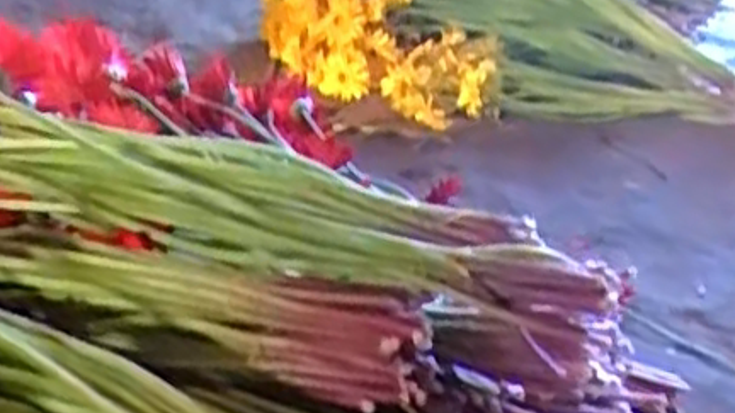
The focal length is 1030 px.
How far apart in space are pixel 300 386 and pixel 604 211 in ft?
2.52

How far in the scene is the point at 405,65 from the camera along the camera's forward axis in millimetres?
1612

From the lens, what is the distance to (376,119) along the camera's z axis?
5.132 feet

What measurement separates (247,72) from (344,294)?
1.14 metres

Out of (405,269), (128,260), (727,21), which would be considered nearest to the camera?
(405,269)

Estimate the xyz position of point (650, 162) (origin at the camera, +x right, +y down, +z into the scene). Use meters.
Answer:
(0.415, -0.065, 1.495)

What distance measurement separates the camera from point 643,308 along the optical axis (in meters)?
1.07

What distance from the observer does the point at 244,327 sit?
2.068ft

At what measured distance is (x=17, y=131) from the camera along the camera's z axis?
814 millimetres

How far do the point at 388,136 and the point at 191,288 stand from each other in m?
0.90

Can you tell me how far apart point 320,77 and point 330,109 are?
7.8cm

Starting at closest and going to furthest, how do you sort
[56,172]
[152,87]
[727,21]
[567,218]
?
1. [56,172]
2. [152,87]
3. [567,218]
4. [727,21]

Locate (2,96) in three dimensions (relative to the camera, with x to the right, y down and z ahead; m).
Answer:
(-0.287, -0.087, 0.821)

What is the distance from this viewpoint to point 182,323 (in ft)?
2.10

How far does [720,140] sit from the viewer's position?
5.113 feet

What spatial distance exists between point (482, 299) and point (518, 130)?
96.8 centimetres

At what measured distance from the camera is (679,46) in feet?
5.60

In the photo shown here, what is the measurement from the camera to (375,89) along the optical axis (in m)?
1.68

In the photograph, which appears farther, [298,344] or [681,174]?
[681,174]

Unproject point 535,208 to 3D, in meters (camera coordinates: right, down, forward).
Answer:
(0.212, 0.002, 1.293)

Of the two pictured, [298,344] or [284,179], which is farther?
[284,179]

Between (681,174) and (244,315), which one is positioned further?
(681,174)

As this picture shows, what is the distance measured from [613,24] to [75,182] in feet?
4.22
